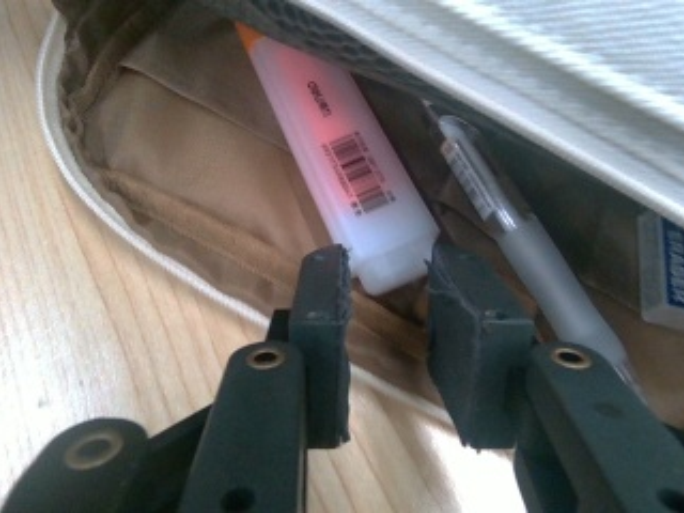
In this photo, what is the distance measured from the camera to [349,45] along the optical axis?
0.307 ft

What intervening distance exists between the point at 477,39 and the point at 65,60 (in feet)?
0.402

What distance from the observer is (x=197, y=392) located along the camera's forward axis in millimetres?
119

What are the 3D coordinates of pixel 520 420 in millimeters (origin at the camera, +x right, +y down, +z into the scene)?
(27, 25, 70)

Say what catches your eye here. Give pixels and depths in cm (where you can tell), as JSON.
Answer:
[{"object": "white tube", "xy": [351, 161], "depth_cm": 10.5}, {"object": "clear pen", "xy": [524, 227]}]

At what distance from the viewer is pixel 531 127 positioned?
76mm

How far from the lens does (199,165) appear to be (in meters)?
0.137

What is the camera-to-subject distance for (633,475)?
47 millimetres

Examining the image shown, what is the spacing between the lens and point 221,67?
148 mm

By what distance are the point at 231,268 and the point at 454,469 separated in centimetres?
7.5

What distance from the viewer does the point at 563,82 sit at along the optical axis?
70 mm

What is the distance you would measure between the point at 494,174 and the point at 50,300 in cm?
12.7

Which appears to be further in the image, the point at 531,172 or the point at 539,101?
the point at 531,172

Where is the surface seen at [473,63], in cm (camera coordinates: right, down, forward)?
(2.1, -3.2, 7.5)

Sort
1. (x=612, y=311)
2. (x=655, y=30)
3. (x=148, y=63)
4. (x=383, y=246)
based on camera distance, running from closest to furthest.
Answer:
(x=655, y=30), (x=383, y=246), (x=612, y=311), (x=148, y=63)

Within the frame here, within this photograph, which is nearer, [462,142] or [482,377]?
[482,377]

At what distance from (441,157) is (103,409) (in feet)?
0.372

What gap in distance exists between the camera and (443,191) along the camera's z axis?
0.428 ft
